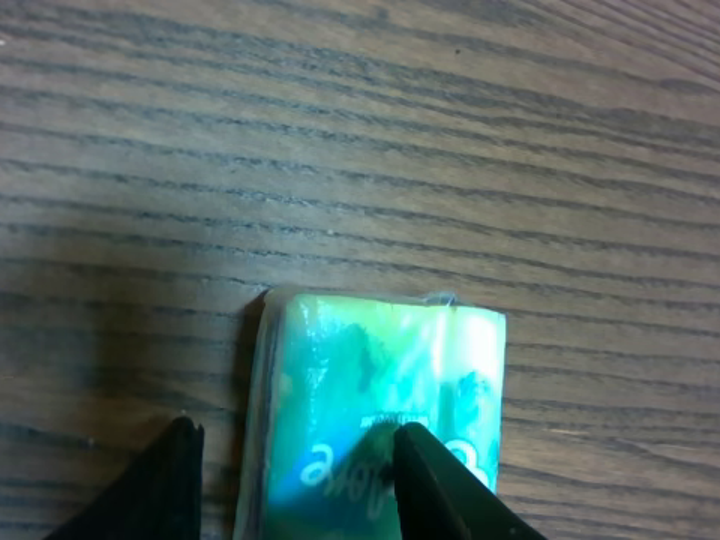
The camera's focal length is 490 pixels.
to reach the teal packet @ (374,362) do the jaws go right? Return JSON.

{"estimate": true}

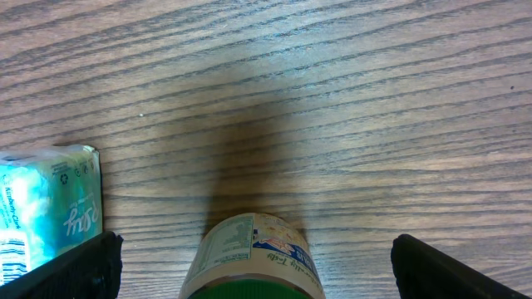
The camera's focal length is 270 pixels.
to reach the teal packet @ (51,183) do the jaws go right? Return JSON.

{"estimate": false}

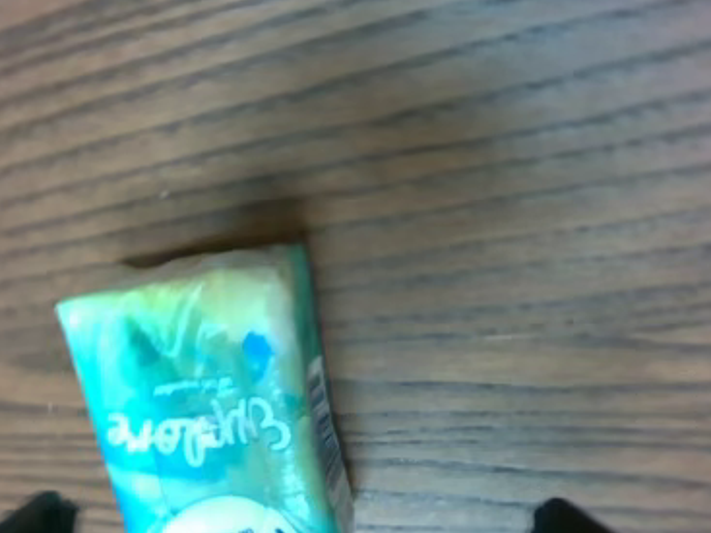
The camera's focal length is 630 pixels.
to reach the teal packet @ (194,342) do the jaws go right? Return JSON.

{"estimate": false}

